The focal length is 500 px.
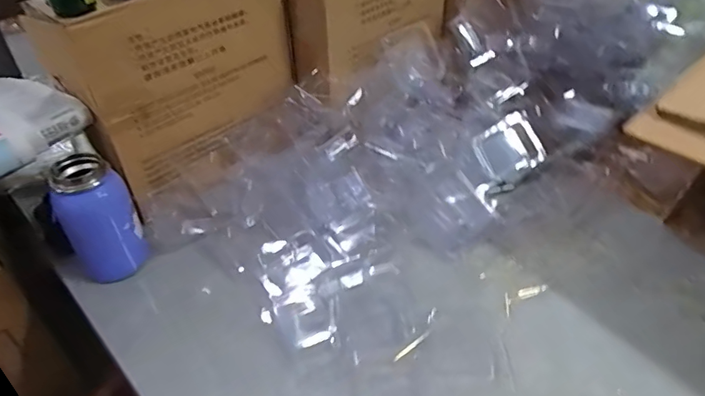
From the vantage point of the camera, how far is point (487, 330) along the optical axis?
0.53m

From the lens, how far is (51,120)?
1.806 ft

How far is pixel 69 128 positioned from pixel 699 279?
747 millimetres

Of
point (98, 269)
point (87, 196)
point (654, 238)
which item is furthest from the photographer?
point (654, 238)

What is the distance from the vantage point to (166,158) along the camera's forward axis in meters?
0.65

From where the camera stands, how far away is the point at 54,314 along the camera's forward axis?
69.6 centimetres

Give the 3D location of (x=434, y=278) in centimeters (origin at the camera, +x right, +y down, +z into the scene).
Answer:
(9.4, 9.3, 57.5)

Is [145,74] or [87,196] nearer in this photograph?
[87,196]

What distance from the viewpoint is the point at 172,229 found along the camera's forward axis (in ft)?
2.15

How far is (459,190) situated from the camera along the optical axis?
2.202 ft

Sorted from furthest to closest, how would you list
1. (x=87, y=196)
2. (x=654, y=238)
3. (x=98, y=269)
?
(x=654, y=238) → (x=98, y=269) → (x=87, y=196)

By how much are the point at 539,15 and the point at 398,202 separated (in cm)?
40.1

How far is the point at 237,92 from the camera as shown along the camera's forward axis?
2.258 feet

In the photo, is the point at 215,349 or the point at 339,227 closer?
the point at 215,349

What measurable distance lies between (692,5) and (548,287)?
539mm

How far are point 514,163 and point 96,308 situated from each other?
0.56 metres

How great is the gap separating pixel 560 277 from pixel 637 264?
0.327 feet

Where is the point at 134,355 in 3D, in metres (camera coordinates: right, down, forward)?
(-0.227, 0.165, 0.519)

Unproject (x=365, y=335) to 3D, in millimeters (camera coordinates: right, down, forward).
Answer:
(13, 144, 523)

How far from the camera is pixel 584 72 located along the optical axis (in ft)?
2.64

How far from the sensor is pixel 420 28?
2.664 ft

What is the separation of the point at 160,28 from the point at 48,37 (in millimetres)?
115

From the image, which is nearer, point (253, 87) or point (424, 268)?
point (424, 268)
